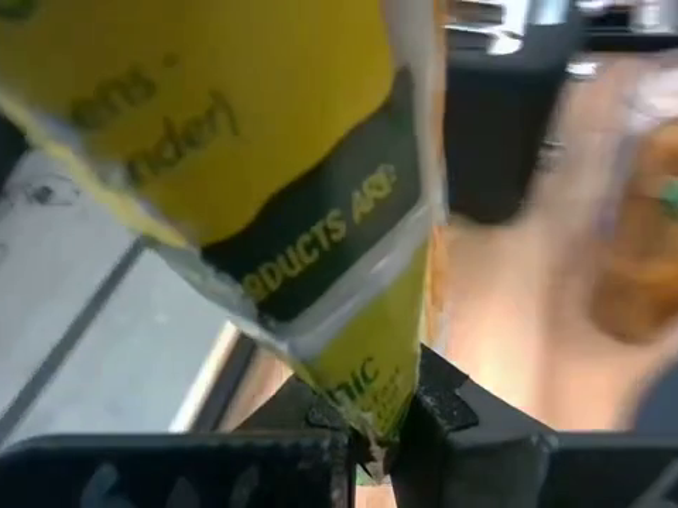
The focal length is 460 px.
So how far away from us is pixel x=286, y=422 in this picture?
around 6.0 cm

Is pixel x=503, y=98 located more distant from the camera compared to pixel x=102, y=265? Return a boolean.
false

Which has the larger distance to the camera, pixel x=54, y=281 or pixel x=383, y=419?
pixel x=54, y=281

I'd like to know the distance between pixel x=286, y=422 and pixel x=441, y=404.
around 2.2 cm

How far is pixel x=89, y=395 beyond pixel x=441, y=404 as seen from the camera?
around 132.3 cm

